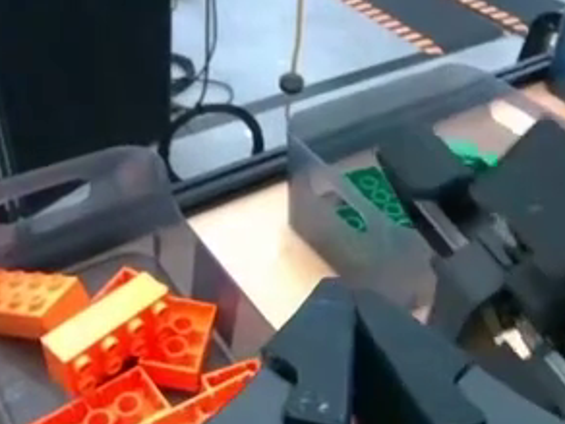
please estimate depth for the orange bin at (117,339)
About 30.8 centimeters from the camera.
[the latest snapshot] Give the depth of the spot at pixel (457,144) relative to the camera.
Around 52.6 centimeters.
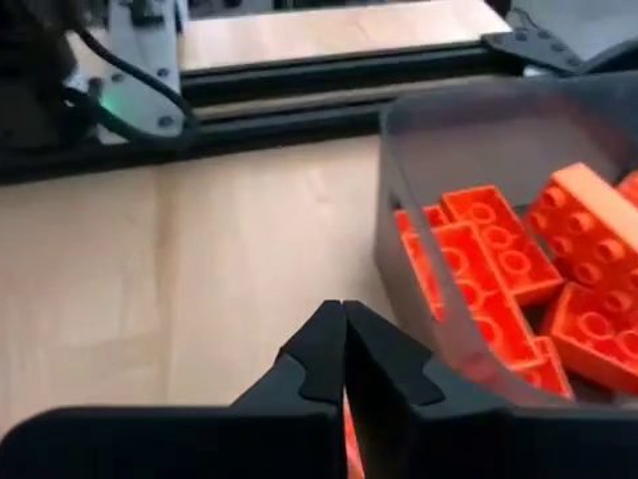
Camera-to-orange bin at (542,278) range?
Roughly 19.8 centimeters from the viewpoint.
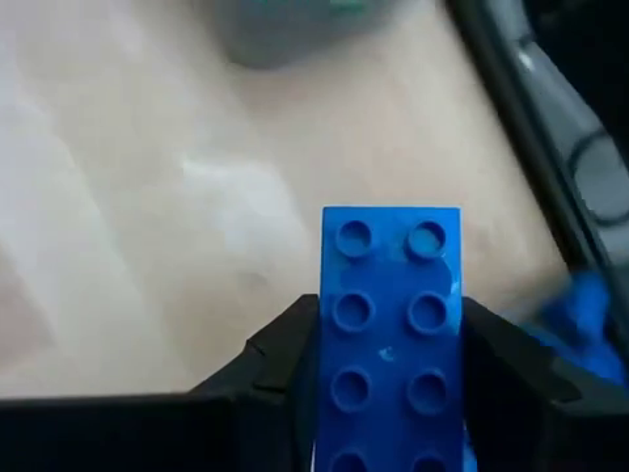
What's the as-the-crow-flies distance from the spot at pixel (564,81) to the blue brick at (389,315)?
Around 27.7 centimeters, point to point.
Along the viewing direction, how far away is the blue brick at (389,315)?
About 9.0 centimeters.
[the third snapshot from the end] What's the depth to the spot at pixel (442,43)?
Roughly 255.1 centimeters.
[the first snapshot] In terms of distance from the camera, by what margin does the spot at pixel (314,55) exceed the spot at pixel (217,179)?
Close to 192.7 centimeters.
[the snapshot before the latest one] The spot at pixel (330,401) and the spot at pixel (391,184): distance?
approx 12.9 centimeters
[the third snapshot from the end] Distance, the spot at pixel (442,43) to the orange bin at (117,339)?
Roughly 247.6 centimeters in a straight line.
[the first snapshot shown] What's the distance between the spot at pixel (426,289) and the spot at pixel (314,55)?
Approximately 211.2 centimeters.
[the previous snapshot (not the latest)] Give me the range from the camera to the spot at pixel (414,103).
Depth: 18.9 centimeters.
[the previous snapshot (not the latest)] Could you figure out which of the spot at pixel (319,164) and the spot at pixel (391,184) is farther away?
Farther: the spot at pixel (319,164)
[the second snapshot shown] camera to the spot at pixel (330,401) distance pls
Somewhere near 5.9 centimeters.
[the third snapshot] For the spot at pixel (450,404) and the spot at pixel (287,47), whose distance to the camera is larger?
I think the spot at pixel (287,47).
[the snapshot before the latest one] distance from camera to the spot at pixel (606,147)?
I'd estimate 24.9 centimeters.
